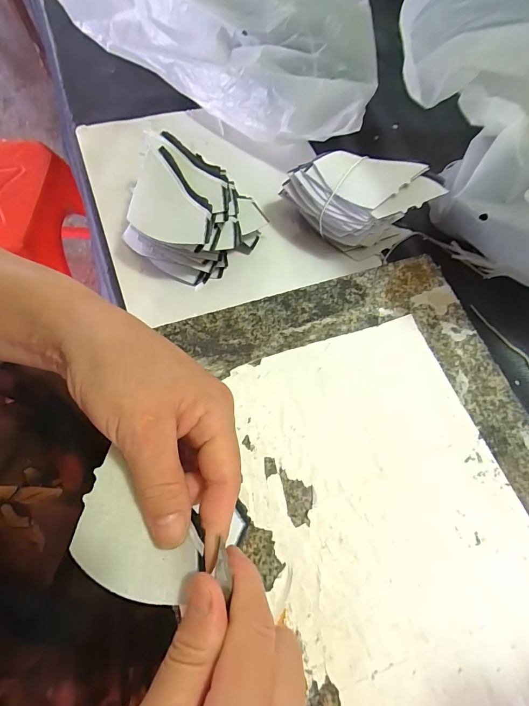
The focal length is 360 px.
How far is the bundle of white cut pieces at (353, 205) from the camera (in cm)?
34.4
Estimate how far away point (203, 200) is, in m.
0.296
